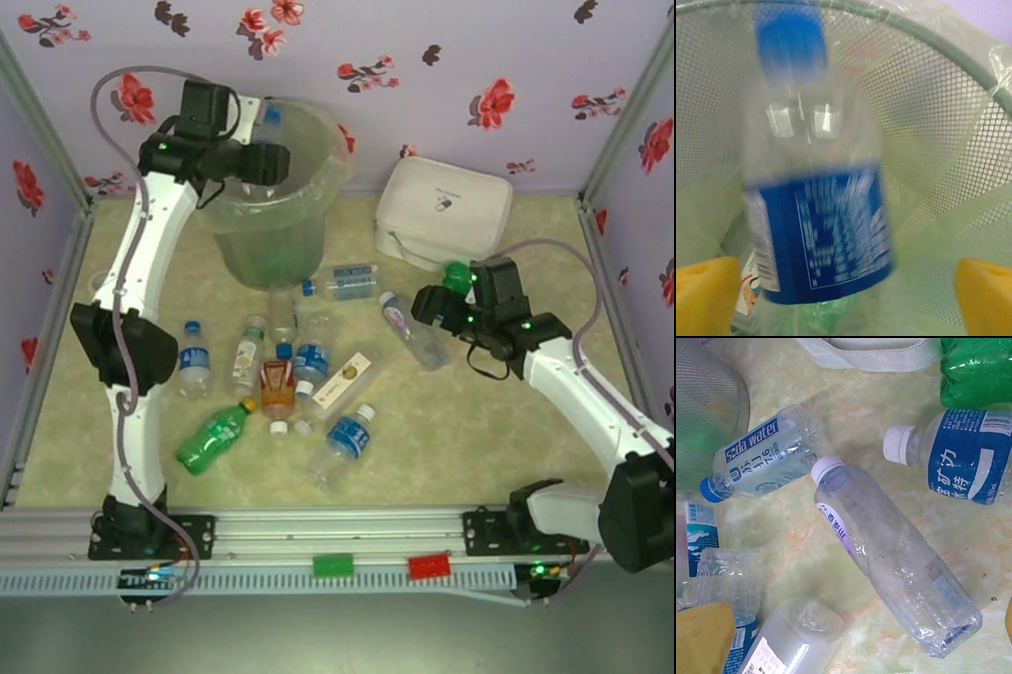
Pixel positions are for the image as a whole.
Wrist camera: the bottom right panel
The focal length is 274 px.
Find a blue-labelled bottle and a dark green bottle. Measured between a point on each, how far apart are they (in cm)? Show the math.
Blue-labelled bottle: at (967, 453), depth ≈ 17.0 cm
Dark green bottle: at (1009, 366), depth ≈ 17.1 cm
Gap across the image ≈ 6.3 cm
Depth gap = 17.1 − 17.0 = 0.1 cm
Total distance = √(gap across the image² + depth gap²) = √(6.3² + 0.1²) = 6.3 cm
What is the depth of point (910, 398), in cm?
26.3
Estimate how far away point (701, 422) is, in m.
0.31
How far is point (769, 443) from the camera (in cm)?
25.7
